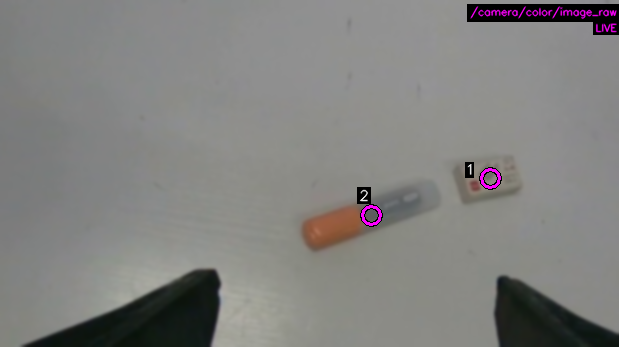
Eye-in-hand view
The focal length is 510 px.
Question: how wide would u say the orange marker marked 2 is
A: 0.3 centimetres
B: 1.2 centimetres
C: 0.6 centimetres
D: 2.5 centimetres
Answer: D

